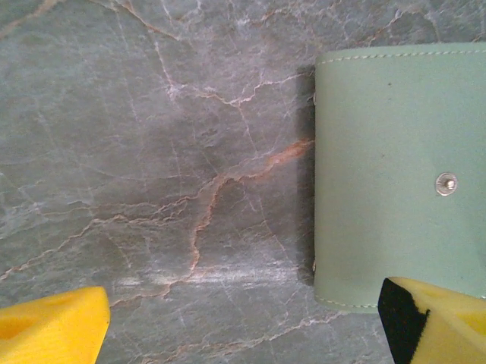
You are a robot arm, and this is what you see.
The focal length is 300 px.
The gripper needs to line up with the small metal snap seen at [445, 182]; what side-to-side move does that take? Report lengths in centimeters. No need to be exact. 8 centimeters to the right
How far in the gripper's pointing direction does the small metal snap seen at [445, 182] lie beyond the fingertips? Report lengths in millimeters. approximately 35 millimeters
